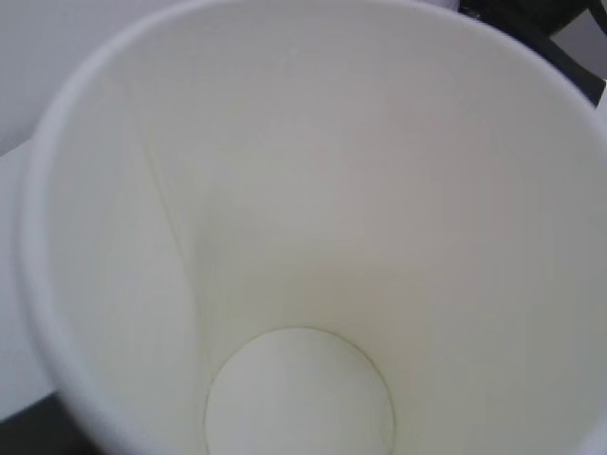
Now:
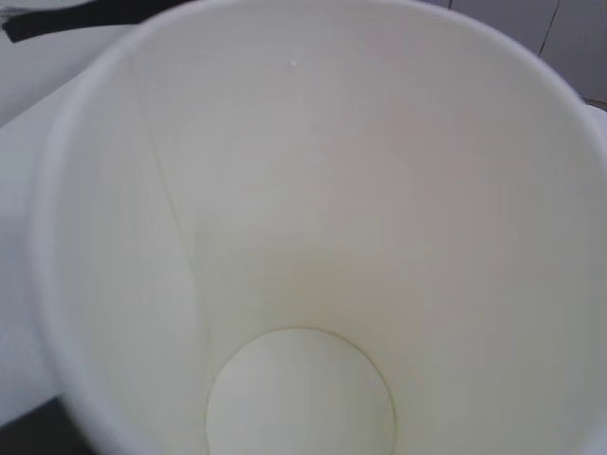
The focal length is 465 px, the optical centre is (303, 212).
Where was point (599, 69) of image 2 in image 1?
out of view
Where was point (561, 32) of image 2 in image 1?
out of view
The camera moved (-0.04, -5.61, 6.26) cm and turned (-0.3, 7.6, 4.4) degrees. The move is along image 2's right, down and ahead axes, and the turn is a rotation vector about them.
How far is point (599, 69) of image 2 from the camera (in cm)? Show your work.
In image 1: out of view, so can't triangulate
Depth ~ 195.4 cm
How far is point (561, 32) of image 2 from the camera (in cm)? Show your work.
In image 1: out of view, so can't triangulate
Depth ~ 194.8 cm
